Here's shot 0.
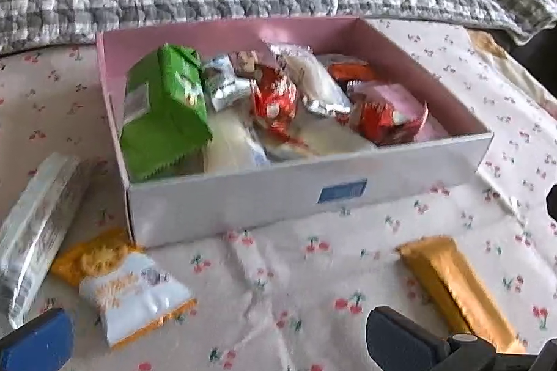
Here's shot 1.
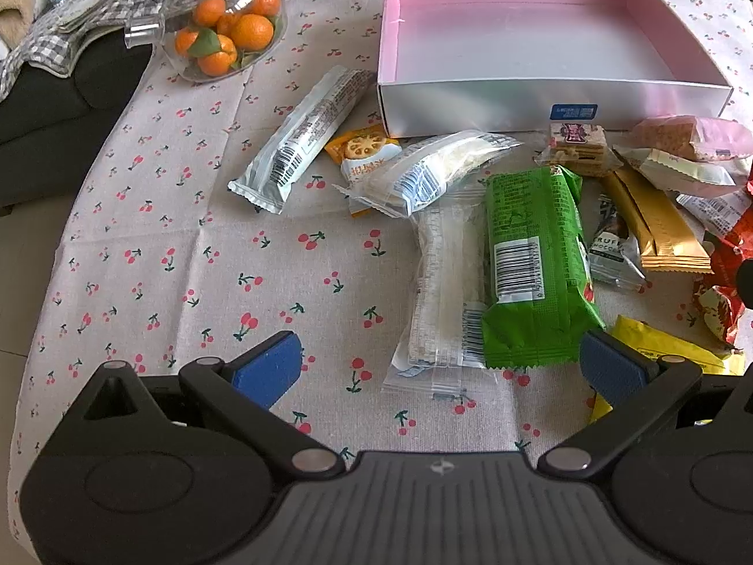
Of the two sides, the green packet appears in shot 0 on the left.
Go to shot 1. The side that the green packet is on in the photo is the right.
